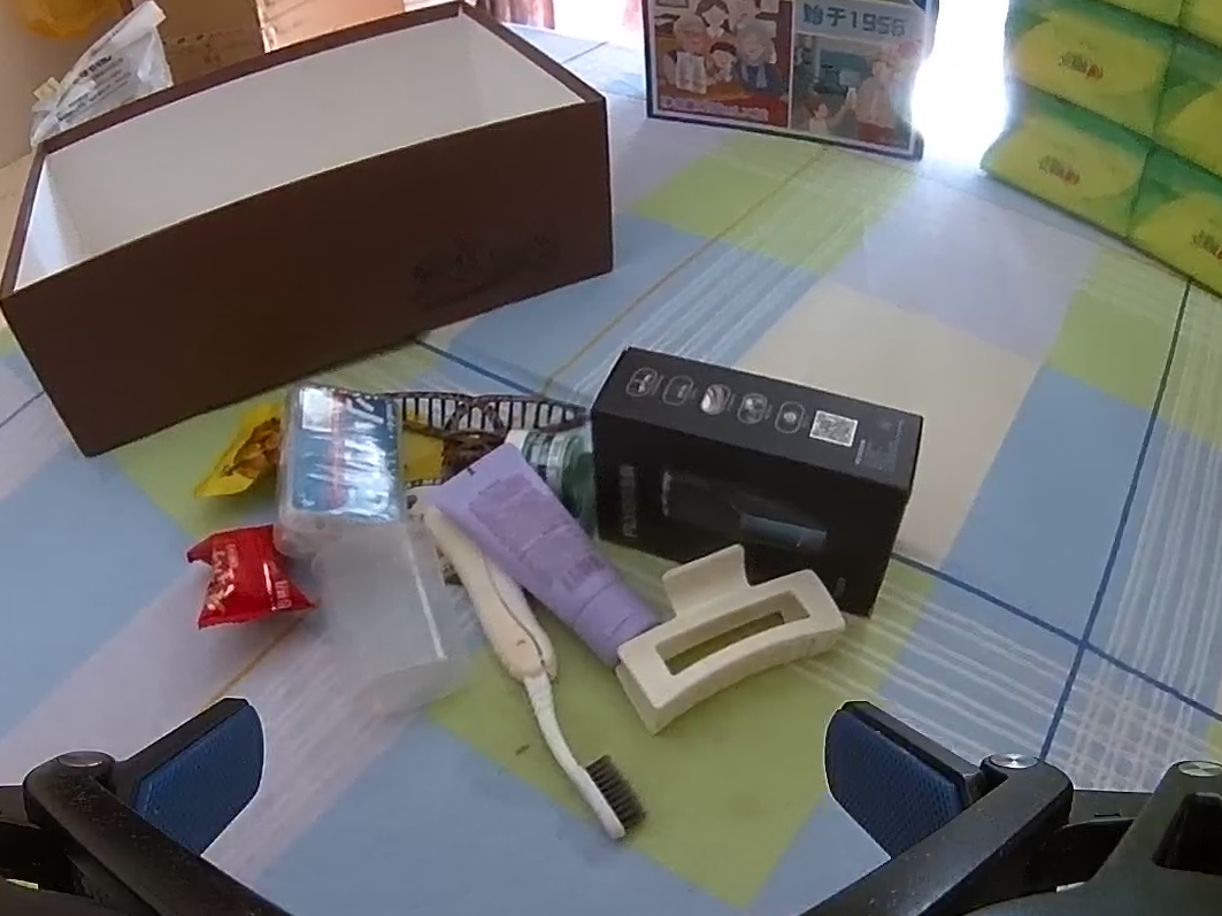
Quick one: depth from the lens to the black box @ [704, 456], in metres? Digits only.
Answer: 0.323
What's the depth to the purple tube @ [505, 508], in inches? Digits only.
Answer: 14.2
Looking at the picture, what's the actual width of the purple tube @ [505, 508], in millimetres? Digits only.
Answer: 34
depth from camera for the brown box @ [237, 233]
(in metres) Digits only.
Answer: 0.400
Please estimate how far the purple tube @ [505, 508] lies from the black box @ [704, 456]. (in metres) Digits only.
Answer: 0.088
